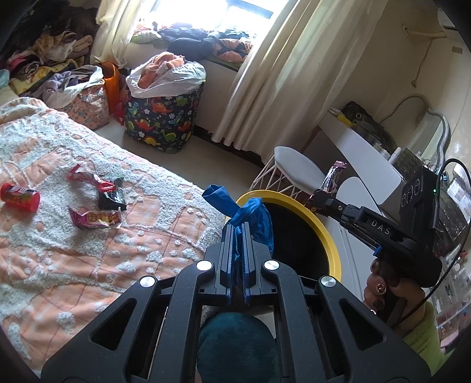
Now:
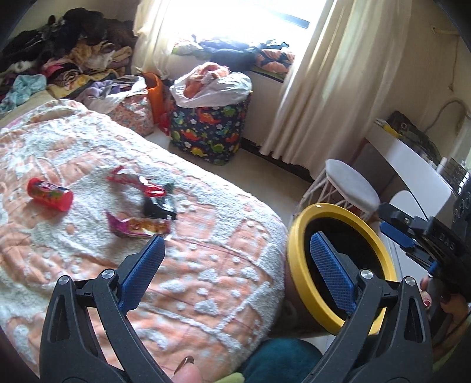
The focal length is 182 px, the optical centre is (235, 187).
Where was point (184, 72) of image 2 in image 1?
[141, 61]
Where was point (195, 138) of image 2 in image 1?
[149, 127]
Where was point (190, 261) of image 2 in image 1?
[139, 245]
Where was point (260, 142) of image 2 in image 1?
[212, 129]
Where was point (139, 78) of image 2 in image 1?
[97, 68]
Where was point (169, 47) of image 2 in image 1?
[129, 35]
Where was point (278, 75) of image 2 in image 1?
[233, 64]
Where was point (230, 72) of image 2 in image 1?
[185, 62]
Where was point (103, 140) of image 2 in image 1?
[62, 140]
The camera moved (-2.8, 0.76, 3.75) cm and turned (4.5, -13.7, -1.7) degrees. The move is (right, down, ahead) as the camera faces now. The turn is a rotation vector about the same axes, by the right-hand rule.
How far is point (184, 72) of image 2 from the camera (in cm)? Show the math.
In image 1: (141, 61)
Lens distortion: too large to triangulate
Depth by eye ~ 130.7 cm
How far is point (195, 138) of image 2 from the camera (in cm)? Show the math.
In image 1: (149, 127)
Lens distortion: too large to triangulate
Depth by eye ~ 109.0 cm
